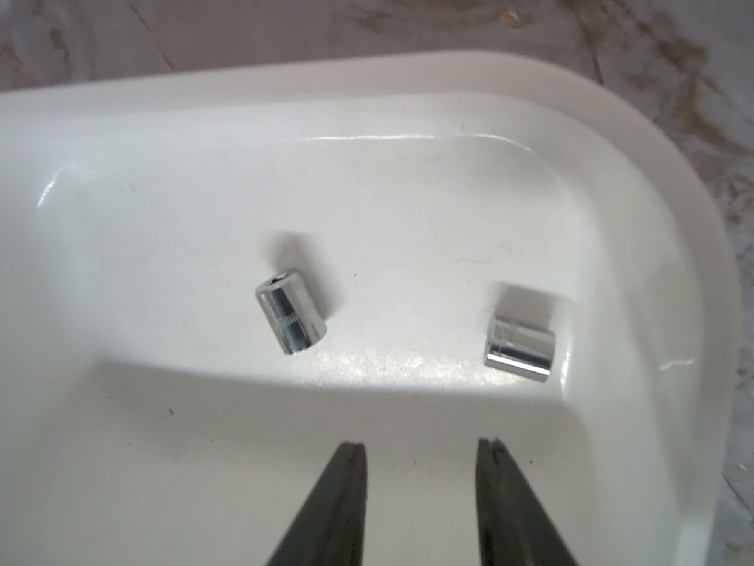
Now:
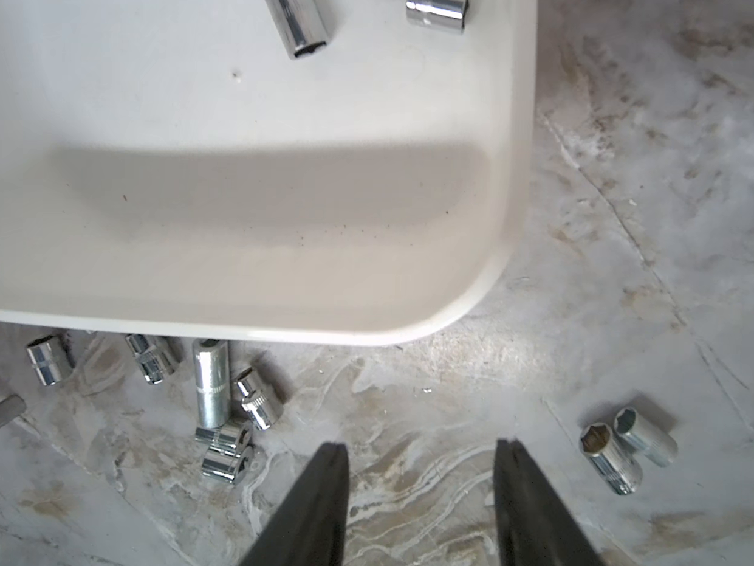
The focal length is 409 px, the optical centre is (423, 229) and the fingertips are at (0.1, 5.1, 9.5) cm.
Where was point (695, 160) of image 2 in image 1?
out of view
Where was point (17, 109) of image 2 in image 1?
[57, 338]
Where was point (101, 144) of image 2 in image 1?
[146, 361]
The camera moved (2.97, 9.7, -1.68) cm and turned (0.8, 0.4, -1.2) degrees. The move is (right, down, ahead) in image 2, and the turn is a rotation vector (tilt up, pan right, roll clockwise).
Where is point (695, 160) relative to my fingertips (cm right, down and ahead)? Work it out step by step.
In image 1: out of view, so can't triangulate
Depth by eye ≈ 15.9 cm
Right of the camera ≈ 10.6 cm
Down from the camera ≈ -2.5 cm
From the fingertips = (right, down, depth) - fingertips = (10.6, -2.5, 15.9) - (0.1, 5.1, 9.5) = (10.5, -7.6, 6.4) cm
Would closing now pinch that exact spot? no
